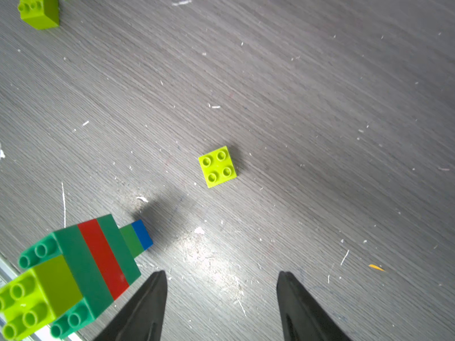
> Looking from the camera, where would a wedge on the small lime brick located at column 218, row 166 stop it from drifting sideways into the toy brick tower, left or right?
Left.
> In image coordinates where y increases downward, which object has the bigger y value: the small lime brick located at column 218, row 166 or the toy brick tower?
The toy brick tower.
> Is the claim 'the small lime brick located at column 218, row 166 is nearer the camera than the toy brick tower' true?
No.
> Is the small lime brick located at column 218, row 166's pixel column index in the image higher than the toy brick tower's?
Yes.
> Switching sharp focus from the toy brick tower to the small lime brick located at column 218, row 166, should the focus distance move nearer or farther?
Farther.
